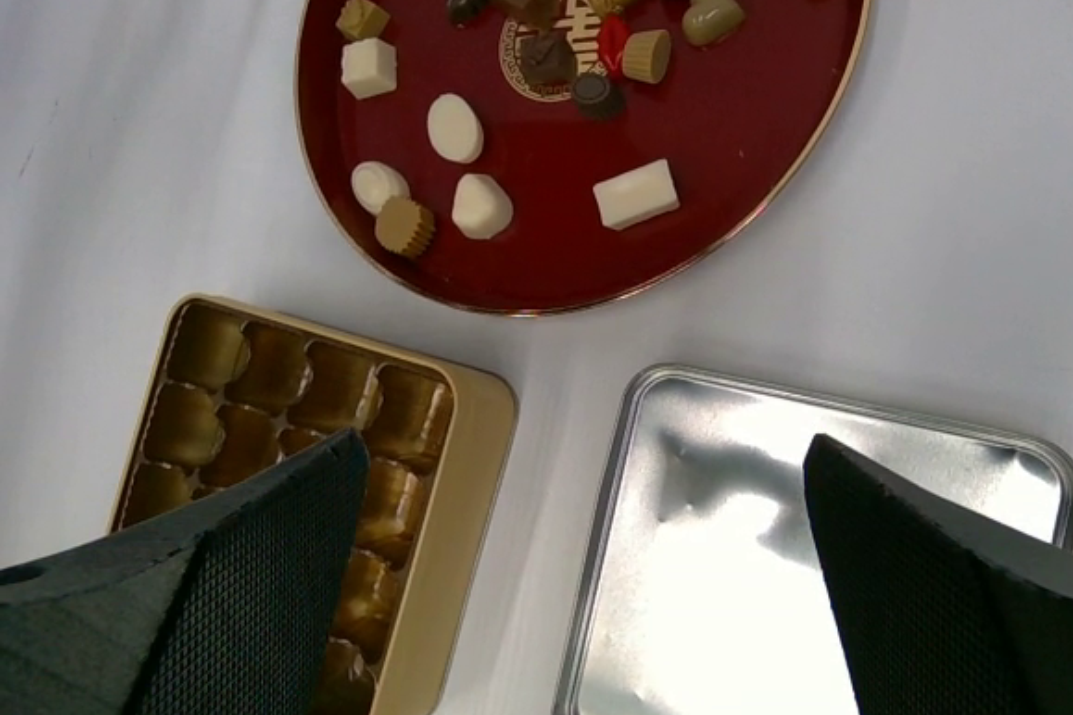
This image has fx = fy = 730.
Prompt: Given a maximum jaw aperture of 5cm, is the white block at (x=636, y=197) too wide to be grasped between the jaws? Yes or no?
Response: No.

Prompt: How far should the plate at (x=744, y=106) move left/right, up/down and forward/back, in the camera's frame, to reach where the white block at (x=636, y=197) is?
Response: Left: 5.0cm, then down: 4.3cm, then back: 0.4cm.

